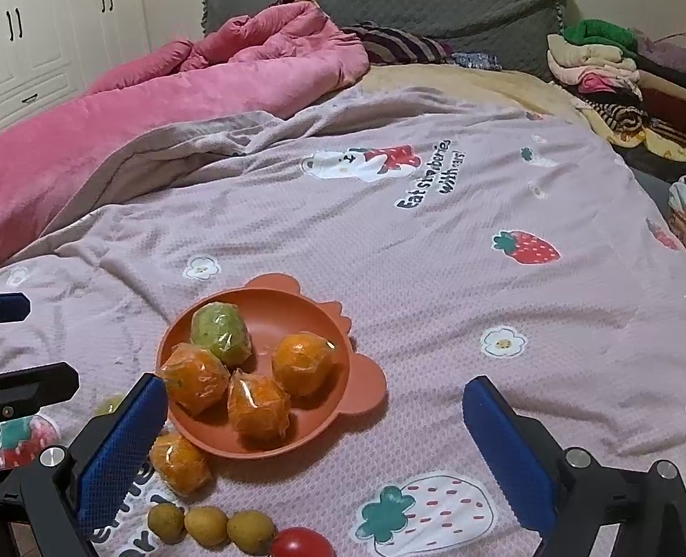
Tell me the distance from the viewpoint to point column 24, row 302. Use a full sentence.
Point column 24, row 302 appears at a camera distance of 16.7 centimetres.
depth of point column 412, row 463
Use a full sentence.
Point column 412, row 463 sits 19.3 centimetres from the camera.
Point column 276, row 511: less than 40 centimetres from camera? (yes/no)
Yes
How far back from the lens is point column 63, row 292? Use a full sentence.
The camera is separated from point column 63, row 292 by 31.5 centimetres.
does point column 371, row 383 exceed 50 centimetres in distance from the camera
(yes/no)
No
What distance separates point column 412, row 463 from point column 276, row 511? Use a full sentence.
In the real scene, point column 412, row 463 and point column 276, row 511 are separated by 8.3 centimetres, point to point.
